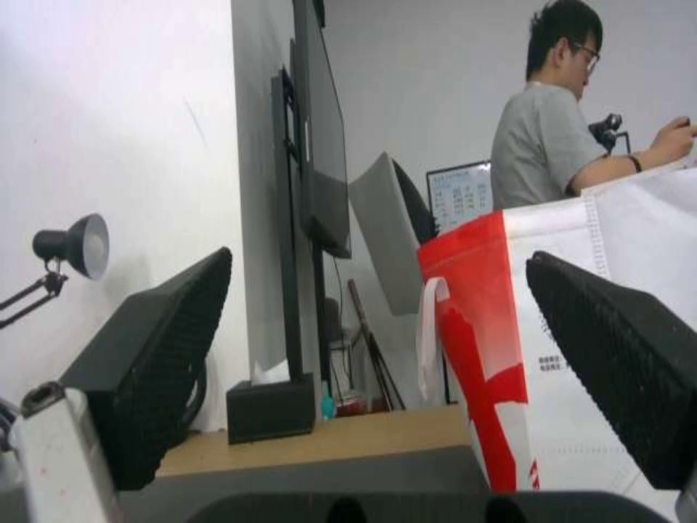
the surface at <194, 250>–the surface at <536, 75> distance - 1.34 m.
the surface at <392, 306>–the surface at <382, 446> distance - 1.62 m.
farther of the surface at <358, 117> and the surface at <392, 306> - The surface at <358, 117>.
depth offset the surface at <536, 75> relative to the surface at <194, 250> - 0.37 m.
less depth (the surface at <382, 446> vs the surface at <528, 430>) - The surface at <528, 430>.
